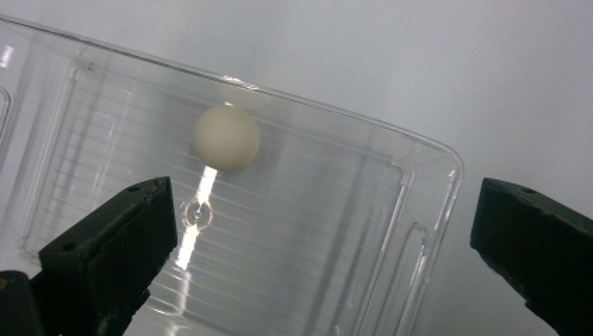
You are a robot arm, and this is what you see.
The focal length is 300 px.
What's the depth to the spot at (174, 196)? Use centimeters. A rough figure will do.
22 centimeters.
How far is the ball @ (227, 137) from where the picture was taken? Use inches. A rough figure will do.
9 inches.
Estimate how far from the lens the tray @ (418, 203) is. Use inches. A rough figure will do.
8 inches.
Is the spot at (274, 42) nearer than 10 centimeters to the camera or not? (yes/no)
No.
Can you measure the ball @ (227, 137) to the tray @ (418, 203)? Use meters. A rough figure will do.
0.14 meters.
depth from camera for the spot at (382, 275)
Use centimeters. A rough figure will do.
21 centimeters.
